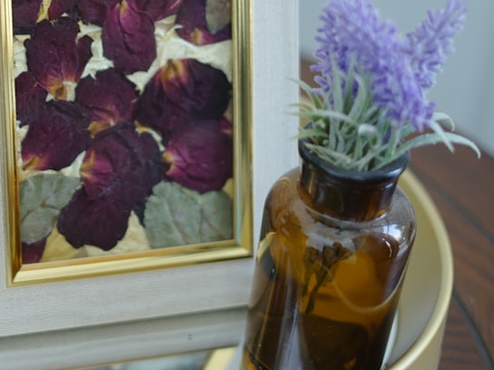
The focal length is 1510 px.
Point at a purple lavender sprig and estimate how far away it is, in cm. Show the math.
Position in the image: (377, 83)
Edges: (349, 168), (393, 25)
Size in pixels = √((393 - 349)² + (168 - 25)²) = 150 px
Actual size ≈ 5.7 cm
Distance from the camera = focal length · actual size / size in pixels = 1510 · 5.7 / 150 = 57.4 cm
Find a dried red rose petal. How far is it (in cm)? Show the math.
Position in the image: (111, 186)
Edges: (77, 246), (142, 133)
Size in pixels = √((142 - 77)² + (246 - 133)²) = 130 px
Actual size ≈ 5.6 cm
Distance from the camera = focal length · actual size / size in pixels = 1510 · 5.6 / 130 = 65.0 cm
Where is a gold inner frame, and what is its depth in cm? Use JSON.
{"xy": [238, 75], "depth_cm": 64.1}
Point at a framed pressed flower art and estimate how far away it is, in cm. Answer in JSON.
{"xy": [115, 72], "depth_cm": 62.9}
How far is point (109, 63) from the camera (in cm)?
62.7
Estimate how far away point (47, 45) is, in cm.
61.8
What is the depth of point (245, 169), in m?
0.651
